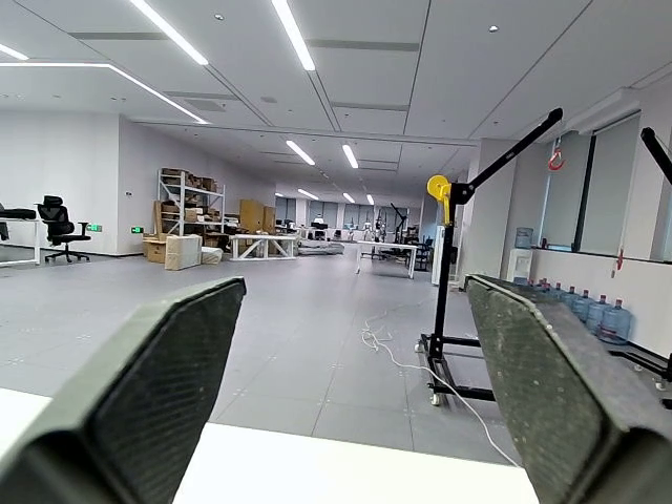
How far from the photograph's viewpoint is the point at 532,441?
67mm

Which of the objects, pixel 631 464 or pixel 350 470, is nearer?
pixel 631 464

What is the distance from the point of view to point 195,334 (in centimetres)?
7.2

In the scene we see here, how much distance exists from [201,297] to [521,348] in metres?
0.074

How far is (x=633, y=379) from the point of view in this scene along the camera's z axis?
5.3 cm

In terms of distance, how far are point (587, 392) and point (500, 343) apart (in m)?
0.027

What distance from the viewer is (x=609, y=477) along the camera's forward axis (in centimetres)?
5.0

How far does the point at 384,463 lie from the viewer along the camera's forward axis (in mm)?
384

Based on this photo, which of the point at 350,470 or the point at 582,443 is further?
the point at 350,470

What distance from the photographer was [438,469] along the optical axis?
0.381 m

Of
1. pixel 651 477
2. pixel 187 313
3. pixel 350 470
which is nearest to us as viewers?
pixel 651 477

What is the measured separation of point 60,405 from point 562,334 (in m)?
0.085

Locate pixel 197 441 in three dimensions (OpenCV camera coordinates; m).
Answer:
(-0.035, 0.041, 0.074)

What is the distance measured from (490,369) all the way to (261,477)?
0.358 metres

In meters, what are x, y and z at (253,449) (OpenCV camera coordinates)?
(-0.117, 0.223, 0.389)

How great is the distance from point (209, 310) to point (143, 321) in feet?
0.055

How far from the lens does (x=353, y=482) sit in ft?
1.151

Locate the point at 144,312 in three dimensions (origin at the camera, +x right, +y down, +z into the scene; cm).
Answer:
(-4.2, 0.9, 6.5)

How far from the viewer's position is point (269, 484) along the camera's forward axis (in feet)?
1.116

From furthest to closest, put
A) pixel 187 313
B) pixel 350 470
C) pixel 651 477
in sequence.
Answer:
pixel 350 470 → pixel 187 313 → pixel 651 477

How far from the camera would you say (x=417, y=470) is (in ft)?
1.235

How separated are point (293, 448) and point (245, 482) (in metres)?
0.070
